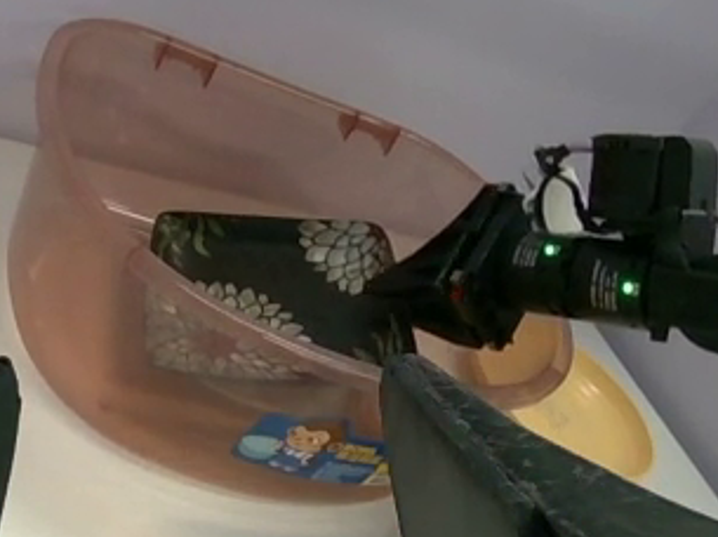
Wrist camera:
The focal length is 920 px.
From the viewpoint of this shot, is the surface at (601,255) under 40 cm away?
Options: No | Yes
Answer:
No
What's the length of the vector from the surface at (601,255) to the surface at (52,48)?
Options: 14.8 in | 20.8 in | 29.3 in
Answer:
14.8 in
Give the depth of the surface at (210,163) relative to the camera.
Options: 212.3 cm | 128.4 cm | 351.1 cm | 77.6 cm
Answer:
77.6 cm
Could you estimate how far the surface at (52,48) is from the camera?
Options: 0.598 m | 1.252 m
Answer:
0.598 m
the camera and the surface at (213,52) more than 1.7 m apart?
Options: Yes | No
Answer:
No
